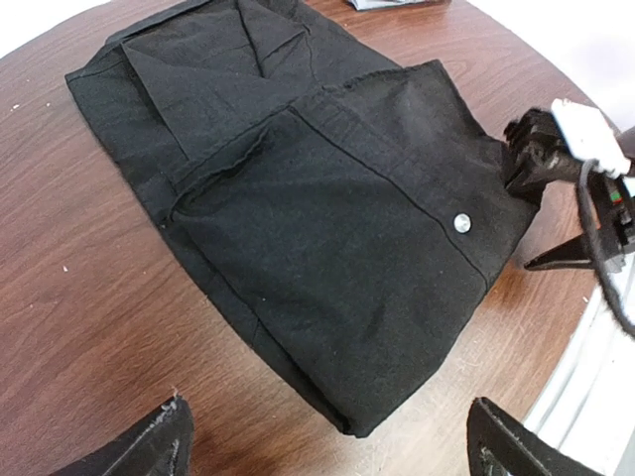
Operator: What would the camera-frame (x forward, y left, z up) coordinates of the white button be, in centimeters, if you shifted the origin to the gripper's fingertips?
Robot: (12.8, -9.5, 7.2)
